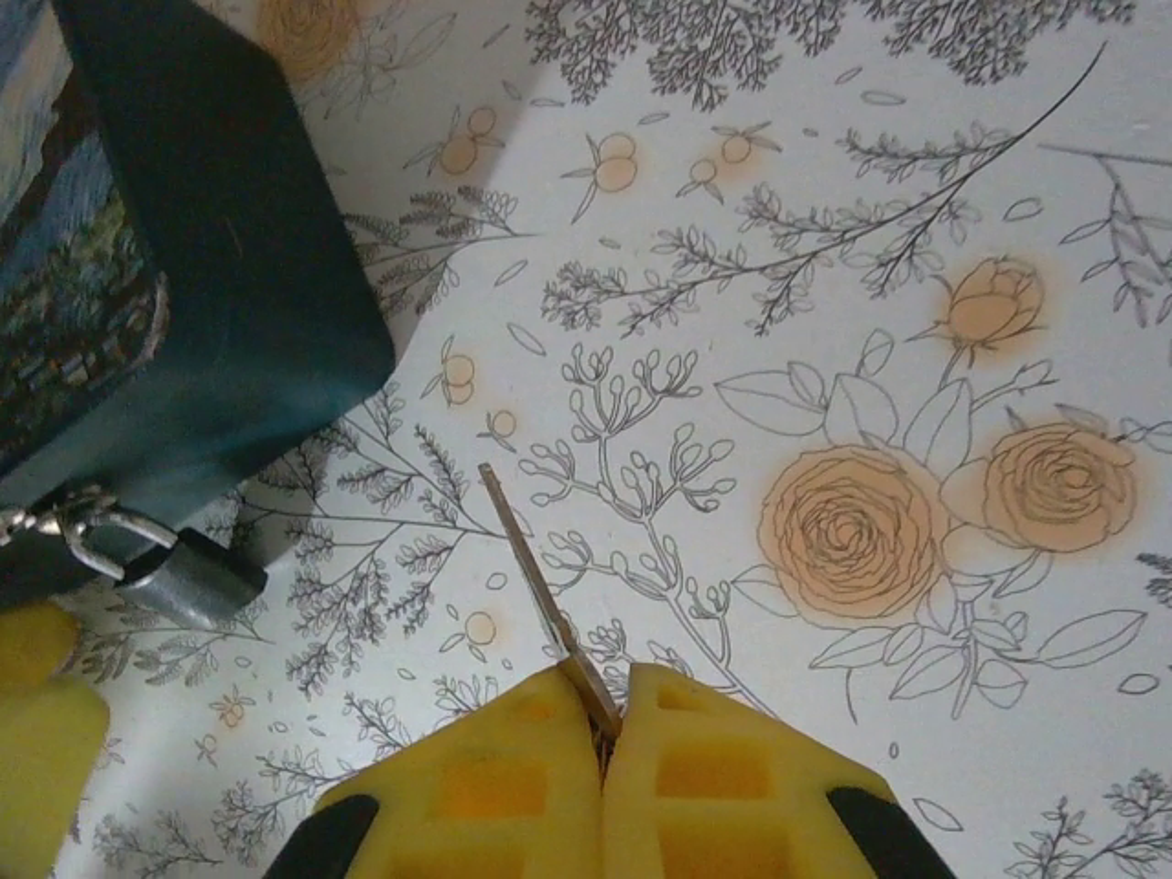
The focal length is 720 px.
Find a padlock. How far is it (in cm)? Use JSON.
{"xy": [185, 577], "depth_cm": 19.7}
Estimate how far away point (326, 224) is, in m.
0.200
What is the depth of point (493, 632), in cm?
19.0
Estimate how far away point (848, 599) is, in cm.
15.8
